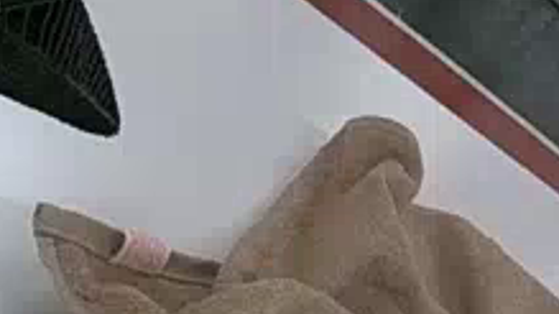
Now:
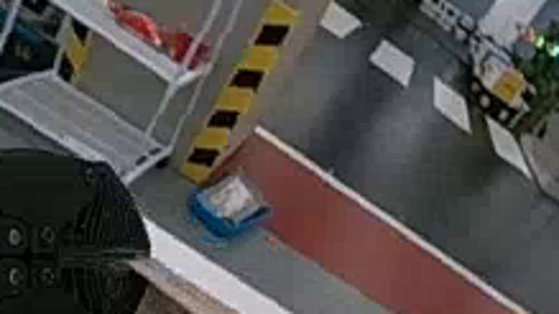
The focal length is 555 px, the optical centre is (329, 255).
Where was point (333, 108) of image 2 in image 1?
out of view
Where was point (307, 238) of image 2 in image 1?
hidden
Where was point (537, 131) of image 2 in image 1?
out of view
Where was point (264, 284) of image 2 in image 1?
hidden
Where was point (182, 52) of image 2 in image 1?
out of view
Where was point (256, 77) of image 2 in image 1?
out of view
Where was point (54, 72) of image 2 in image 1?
out of view
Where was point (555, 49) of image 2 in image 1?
out of view
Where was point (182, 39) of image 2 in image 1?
out of view
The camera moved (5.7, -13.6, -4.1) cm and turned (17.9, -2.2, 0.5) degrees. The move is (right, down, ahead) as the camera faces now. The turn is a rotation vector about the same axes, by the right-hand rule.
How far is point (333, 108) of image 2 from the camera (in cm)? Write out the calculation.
Same point in image 1: out of view, so can't triangulate
Depth ~ 432.6 cm
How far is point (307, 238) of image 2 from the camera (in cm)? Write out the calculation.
Same point in image 1: hidden, so can't triangulate
Depth ~ 257.1 cm
